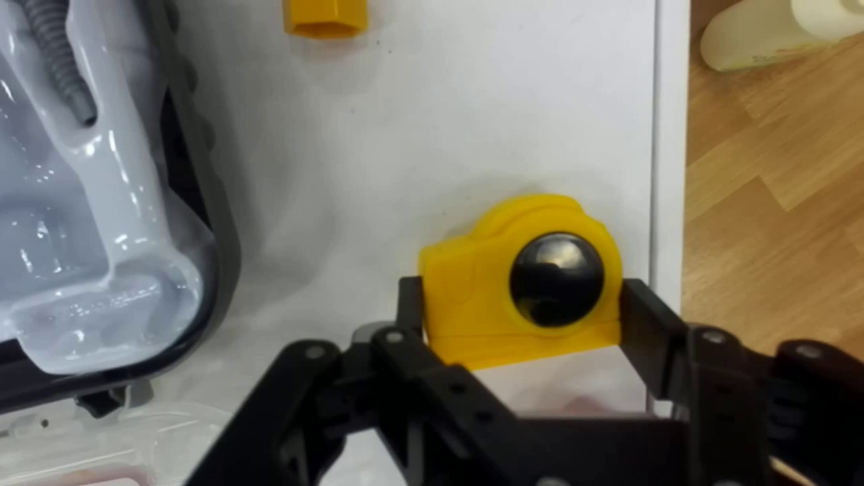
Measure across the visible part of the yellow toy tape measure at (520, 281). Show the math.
Physical size ≈ 5.1 cm
Edge pixels: (506, 200), (534, 358)
Size in the image = √((534 - 506)² + (358 - 200)²) = 160 px
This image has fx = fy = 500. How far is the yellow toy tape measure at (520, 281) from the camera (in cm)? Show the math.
Distance = focal length × physical size / size in the image = 500 × 5.1 / 160 = 15.9 cm
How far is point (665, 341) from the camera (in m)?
0.130
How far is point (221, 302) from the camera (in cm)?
15.0
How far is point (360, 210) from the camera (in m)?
0.184
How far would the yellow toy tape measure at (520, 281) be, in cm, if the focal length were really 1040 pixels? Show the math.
Distance = focal length × physical size / size in the image = 1040 × 5.1 / 160 = 33.1 cm
